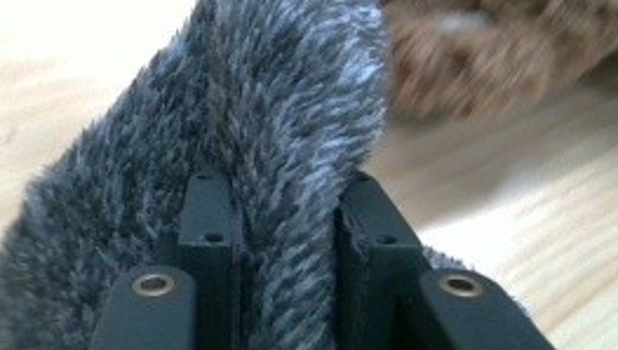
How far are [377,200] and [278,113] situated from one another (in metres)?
0.02

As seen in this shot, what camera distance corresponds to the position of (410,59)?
0.576 ft

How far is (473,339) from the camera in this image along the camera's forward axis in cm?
6.3

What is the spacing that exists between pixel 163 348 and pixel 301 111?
1.97 inches

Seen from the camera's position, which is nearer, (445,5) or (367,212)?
(367,212)

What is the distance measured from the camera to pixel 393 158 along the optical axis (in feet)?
0.70

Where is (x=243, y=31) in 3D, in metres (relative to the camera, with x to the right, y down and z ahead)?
(-0.013, -0.027, 0.098)

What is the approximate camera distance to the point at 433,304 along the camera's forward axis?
0.231 ft

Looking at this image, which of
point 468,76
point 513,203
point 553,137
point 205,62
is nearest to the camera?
point 205,62

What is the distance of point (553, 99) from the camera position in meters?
0.26

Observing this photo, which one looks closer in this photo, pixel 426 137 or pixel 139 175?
pixel 139 175

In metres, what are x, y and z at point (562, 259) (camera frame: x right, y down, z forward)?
(0.094, 0.032, 0.201)

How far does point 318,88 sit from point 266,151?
0.048 feet

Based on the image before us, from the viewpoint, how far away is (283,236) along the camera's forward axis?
8.8cm

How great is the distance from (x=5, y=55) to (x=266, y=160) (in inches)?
6.83

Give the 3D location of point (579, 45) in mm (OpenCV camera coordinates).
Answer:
(87, -42, 181)

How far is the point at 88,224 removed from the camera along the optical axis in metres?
0.11

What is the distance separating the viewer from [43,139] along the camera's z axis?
18.6 cm

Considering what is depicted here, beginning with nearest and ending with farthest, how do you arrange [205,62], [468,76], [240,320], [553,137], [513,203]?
[240,320] < [205,62] < [468,76] < [513,203] < [553,137]

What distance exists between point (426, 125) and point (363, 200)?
143mm

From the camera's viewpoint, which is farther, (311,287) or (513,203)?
(513,203)

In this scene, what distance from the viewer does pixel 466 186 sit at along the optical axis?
0.21 meters
